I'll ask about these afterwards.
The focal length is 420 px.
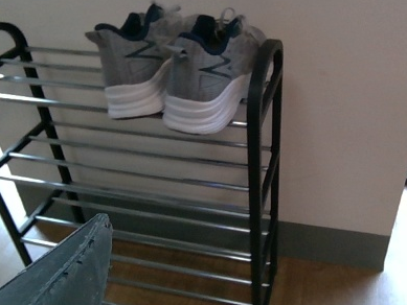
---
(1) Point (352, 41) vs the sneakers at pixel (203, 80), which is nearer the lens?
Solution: The sneakers at pixel (203, 80) is closer to the camera.
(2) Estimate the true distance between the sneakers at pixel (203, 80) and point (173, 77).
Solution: It comes to 3.7 cm.
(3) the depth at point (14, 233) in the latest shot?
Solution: Looks like 85.1 cm.
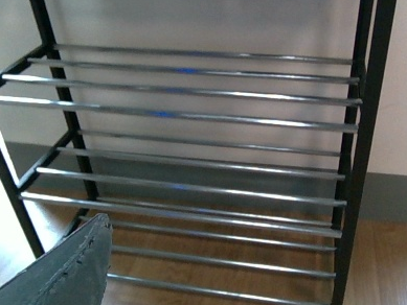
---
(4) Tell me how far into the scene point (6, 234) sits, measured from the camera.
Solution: 88.9 cm.
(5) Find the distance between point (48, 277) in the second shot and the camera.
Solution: Close to 7.9 cm.
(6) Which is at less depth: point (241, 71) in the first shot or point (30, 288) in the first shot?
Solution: Looks like point (30, 288) in the first shot.
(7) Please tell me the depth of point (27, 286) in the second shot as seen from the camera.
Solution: I'd say 7.7 cm.
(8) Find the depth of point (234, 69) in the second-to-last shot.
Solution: Maybe 45.2 cm.
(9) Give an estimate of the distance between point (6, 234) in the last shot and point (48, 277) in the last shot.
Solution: 89.9 cm
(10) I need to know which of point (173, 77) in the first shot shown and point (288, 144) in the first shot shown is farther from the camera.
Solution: Point (288, 144) in the first shot shown is further.
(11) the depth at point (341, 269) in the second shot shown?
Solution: Depth: 58.7 cm.
